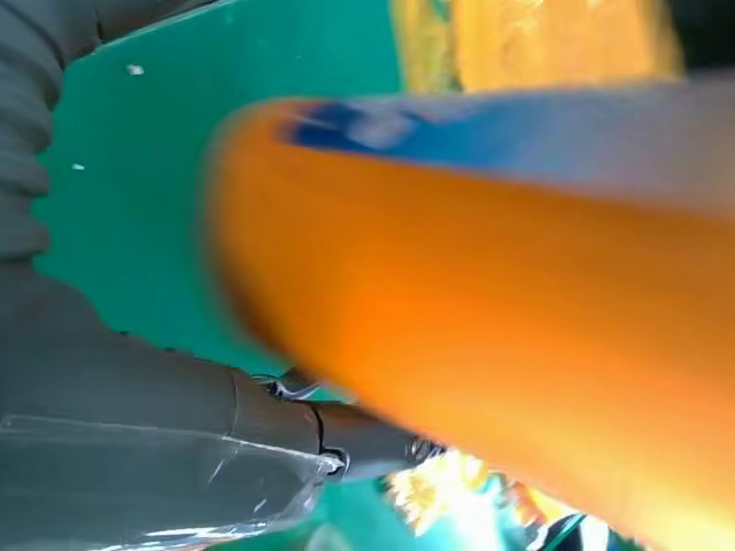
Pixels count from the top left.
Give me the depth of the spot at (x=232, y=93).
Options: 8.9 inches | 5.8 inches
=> 8.9 inches
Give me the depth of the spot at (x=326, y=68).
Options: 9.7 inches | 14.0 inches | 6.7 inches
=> 9.7 inches
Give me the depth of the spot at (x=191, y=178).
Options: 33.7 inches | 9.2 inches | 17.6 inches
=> 9.2 inches
